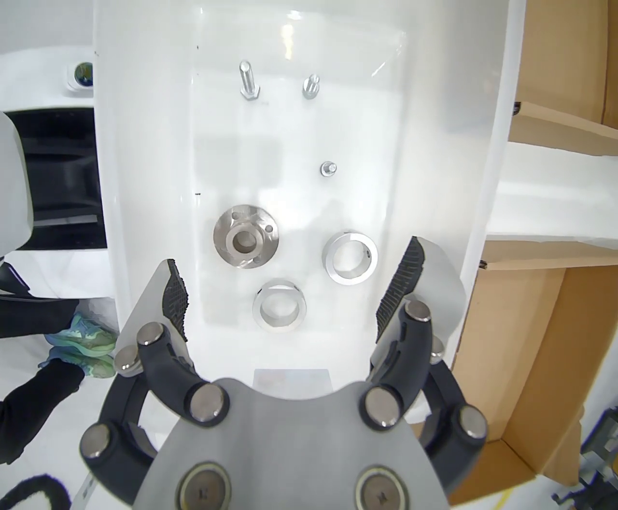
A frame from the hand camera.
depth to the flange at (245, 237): 19.6 cm
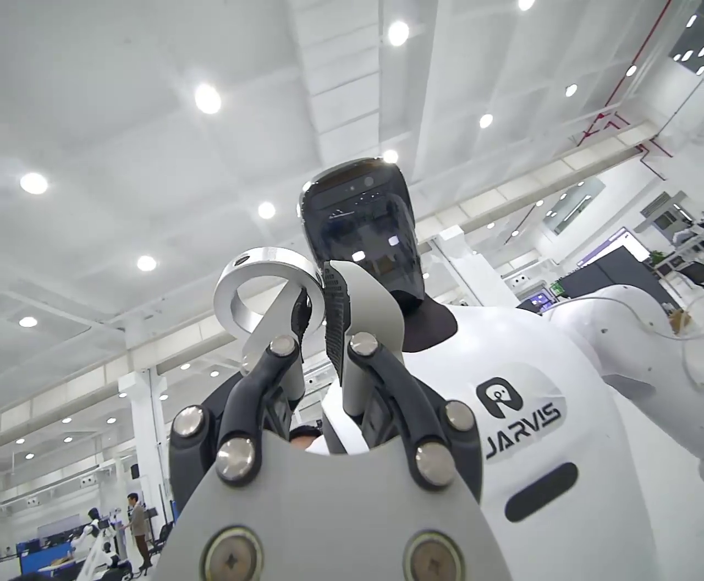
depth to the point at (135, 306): 449.0 cm
